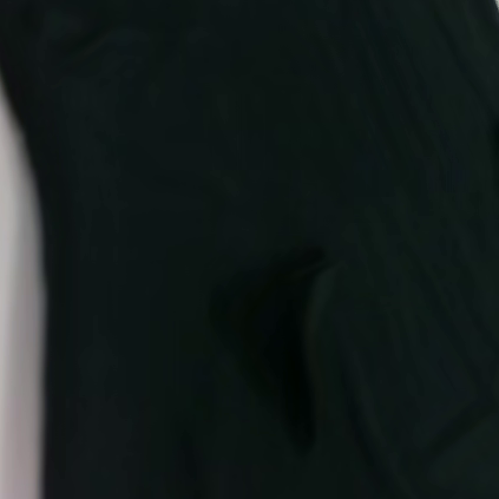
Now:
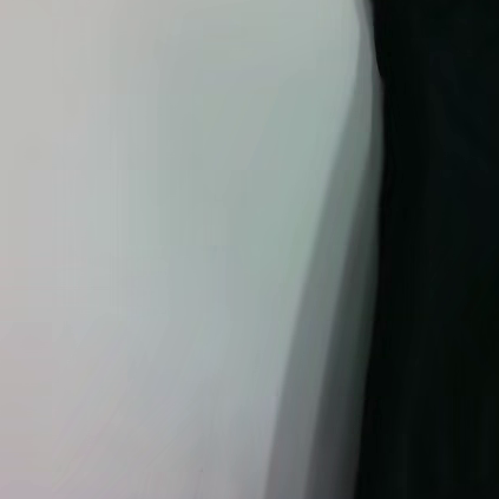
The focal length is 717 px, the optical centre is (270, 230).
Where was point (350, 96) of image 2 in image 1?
out of view
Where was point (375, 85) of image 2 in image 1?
[19, 145]
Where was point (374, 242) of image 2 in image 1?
[45, 329]
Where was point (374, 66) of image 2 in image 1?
[13, 124]
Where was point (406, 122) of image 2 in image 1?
[64, 178]
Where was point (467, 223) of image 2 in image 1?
[164, 268]
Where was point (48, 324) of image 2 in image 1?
out of view
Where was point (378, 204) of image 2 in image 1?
[44, 283]
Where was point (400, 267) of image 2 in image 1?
[82, 348]
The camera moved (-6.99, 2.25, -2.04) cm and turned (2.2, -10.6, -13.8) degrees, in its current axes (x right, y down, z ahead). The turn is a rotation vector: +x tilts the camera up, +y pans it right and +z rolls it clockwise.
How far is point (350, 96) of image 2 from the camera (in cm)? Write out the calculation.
Same point in image 1: out of view, so can't triangulate
Depth by eye ~ 26.0 cm
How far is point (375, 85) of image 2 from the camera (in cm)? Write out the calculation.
Same point in image 1: (19, 145)
Lens distortion: small
With the camera's turn undone = (19, 145) rotated by (-2.2, 10.6, 13.8) degrees = (183, 136)
Shift in x = 183 - 375 = -192 px
Pixels from centre = 183 - 270 = -87 px
Depth = (focal length * move right - pixels from centre * move ahead) / shift = (717 * (-6.99) - (-87) * (-2.04)) / (-192) = (-5011.83 - 177.48) / (-192) = -5189.31 / (-192) = 27.0 cm
